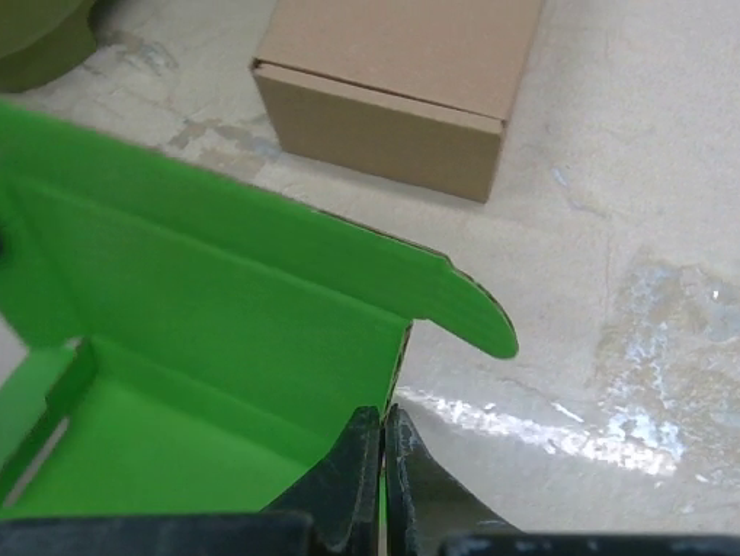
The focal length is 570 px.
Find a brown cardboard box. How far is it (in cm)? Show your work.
Location: (385, 85)
Opposite edges: (264, 35), (514, 98)
Apparent size = sqrt((514 - 264)**2 + (98 - 35)**2) = 258 px
True size ~ 9.0 cm
Distance from the camera = focal length * true size / apparent size = 570 * 9.0 / 258 = 19.9 cm
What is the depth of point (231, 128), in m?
0.252
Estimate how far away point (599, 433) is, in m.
0.216
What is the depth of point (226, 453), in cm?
20.9
